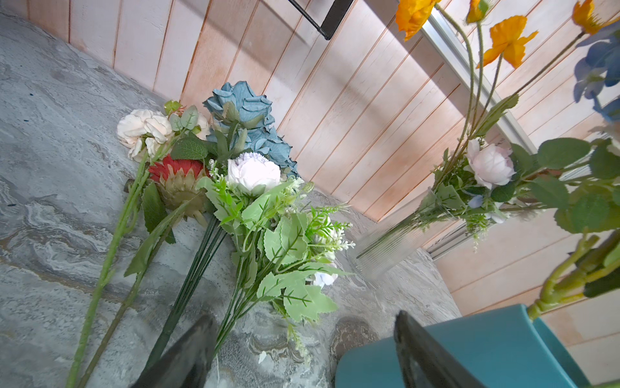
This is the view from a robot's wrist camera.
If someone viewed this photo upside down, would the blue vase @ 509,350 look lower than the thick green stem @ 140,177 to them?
no
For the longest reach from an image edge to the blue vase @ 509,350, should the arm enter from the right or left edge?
left
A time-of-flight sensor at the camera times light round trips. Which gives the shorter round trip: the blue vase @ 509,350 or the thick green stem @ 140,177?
the blue vase
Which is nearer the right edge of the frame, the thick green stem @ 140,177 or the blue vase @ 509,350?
the blue vase
